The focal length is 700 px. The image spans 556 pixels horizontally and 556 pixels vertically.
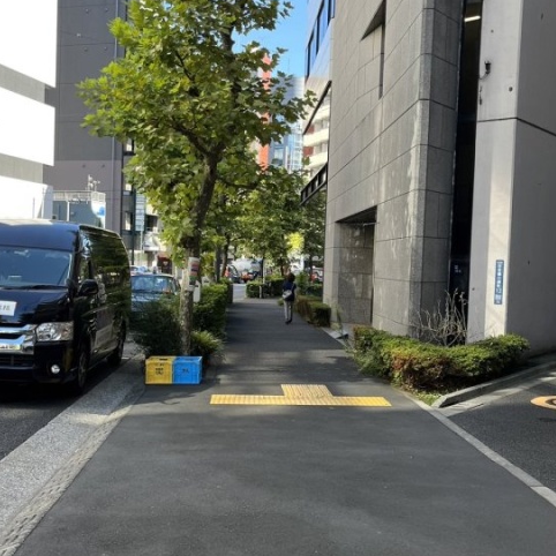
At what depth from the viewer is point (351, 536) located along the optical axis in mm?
4314

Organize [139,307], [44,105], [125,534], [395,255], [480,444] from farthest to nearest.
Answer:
[44,105]
[395,255]
[139,307]
[480,444]
[125,534]

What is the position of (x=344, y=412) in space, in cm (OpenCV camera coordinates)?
(79, 161, 831)

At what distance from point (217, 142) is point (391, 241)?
4640 mm

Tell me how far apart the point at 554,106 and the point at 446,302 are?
3.91m

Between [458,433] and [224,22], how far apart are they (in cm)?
693

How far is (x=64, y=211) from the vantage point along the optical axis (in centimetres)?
5979

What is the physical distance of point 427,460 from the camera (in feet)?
20.5

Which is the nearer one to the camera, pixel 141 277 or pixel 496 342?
pixel 496 342

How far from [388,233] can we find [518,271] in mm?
3545

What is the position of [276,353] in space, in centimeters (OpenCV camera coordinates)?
(-4, 156, 1429)

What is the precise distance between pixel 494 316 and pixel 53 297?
23.4ft

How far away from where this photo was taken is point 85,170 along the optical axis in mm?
69949

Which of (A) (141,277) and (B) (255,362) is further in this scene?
(A) (141,277)

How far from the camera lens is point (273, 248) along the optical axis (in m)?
42.4

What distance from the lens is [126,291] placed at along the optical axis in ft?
39.5

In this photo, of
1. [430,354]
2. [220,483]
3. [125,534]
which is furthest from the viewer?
[430,354]

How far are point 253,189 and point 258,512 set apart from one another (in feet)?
30.0

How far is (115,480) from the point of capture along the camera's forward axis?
5.35 meters

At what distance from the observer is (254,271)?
74.4m

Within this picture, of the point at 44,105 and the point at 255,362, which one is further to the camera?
the point at 44,105

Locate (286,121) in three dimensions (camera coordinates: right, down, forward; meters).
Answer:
(0.14, -2.64, 11.83)

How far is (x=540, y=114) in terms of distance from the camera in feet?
39.7
